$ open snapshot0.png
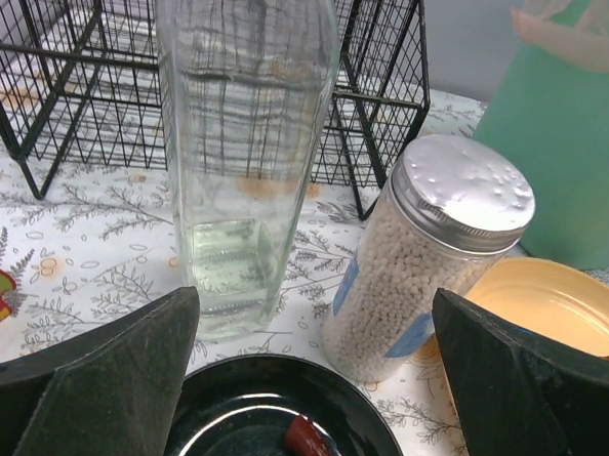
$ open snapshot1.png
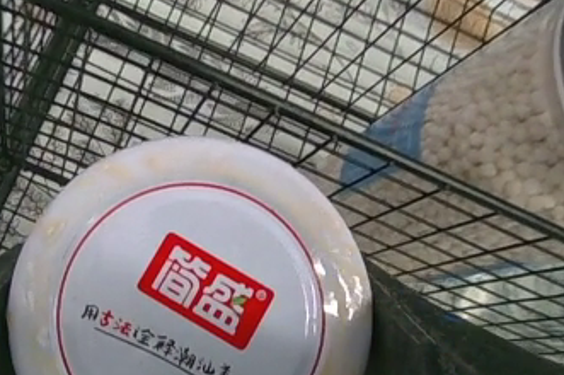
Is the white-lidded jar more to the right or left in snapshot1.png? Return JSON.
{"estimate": "left"}
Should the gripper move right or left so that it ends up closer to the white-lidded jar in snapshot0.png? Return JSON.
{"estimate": "right"}
